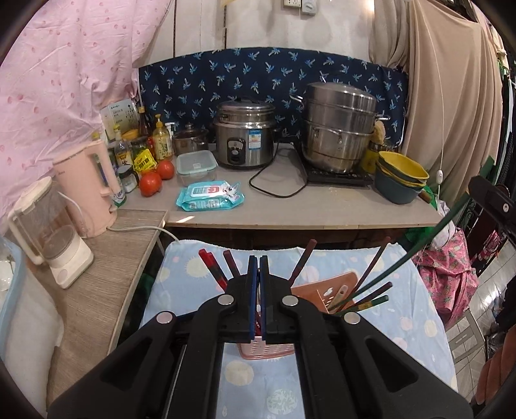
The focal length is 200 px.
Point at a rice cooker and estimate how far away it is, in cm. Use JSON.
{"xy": [245, 134], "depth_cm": 67.8}
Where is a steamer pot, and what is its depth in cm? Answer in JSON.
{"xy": [340, 126], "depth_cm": 57.6}
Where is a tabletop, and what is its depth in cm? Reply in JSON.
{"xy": [306, 209], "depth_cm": 59.2}
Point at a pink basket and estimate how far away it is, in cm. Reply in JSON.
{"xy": [322, 295], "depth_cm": 28.5}
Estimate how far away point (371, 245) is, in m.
0.78
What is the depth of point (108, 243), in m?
0.41
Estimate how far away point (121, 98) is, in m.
0.70
